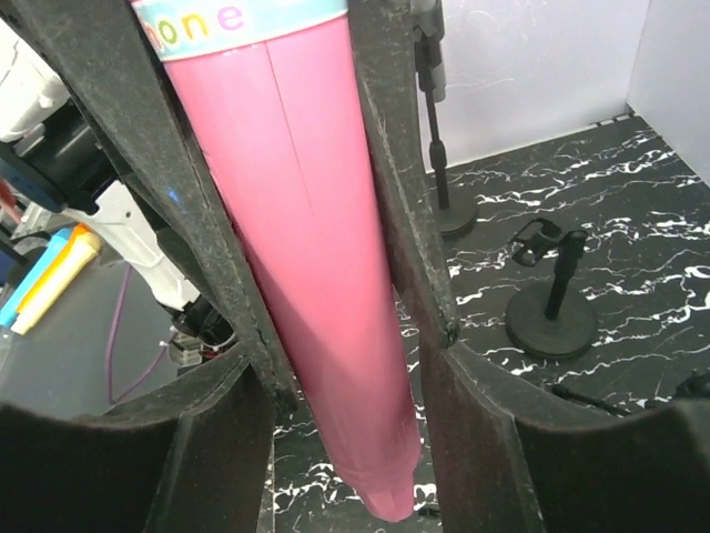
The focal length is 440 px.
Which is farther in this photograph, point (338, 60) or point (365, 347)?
point (365, 347)

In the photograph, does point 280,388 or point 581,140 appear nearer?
point 280,388

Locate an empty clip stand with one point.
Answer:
(549, 290)

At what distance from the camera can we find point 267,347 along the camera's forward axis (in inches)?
3.75

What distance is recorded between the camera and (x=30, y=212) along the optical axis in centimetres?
105.3

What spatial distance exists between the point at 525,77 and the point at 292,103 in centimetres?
80.7

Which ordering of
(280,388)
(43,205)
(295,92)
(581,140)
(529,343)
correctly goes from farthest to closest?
(581,140) > (529,343) > (43,205) > (280,388) > (295,92)

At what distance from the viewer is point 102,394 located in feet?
2.307

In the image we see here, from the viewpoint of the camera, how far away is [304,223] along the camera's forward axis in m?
0.085

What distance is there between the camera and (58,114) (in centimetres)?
38.7

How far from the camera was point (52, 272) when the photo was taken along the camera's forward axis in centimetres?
86.7

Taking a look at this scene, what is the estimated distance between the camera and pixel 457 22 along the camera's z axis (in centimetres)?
66.9

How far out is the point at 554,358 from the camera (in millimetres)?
552

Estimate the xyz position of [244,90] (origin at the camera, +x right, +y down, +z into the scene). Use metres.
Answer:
(-0.019, -0.031, 0.074)

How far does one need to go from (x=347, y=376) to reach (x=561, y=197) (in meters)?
0.708

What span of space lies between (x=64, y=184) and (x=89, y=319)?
0.525 metres

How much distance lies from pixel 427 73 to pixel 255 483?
0.532 m

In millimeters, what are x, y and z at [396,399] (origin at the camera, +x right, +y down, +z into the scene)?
(11, 36, 121)
